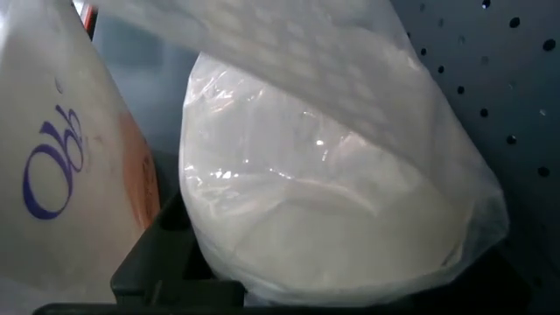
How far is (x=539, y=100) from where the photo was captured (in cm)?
16.1

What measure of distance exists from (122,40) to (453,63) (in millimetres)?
351

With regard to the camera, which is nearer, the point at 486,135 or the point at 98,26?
the point at 486,135

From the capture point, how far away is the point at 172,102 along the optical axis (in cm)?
29.3

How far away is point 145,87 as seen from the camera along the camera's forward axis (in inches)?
11.87

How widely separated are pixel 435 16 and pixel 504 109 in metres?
0.091

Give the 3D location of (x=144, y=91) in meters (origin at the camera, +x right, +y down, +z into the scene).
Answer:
(-0.140, -0.067, 0.297)

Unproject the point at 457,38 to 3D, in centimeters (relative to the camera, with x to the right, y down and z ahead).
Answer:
(12.5, -8.3, 20.3)

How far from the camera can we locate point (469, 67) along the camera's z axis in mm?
196

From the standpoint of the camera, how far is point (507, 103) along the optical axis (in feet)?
0.577

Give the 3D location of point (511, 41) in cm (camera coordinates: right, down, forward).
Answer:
(13.8, -6.8, 17.1)

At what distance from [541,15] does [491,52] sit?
2.8 centimetres

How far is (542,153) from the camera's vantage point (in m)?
0.162

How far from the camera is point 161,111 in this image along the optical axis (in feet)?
0.929

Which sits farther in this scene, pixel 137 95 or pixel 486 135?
pixel 137 95

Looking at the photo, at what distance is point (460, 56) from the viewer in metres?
0.201

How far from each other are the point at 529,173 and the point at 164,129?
0.907 ft

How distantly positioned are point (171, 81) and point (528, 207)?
12.61 inches

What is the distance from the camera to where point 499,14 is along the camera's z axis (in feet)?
0.579

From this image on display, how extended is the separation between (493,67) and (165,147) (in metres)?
0.254

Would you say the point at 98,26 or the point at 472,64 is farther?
the point at 98,26
